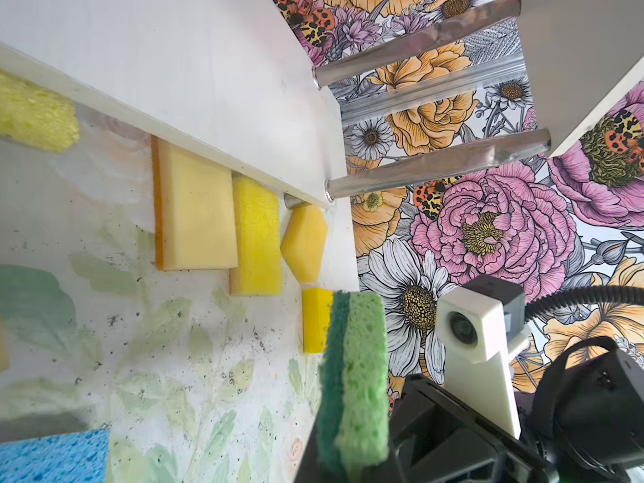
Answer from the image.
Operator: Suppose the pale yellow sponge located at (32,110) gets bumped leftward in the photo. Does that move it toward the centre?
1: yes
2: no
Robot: 2
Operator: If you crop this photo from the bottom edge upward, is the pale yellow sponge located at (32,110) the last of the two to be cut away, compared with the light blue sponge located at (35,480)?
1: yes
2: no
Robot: 1
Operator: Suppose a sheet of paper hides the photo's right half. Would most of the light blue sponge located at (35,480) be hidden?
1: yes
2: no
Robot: 2
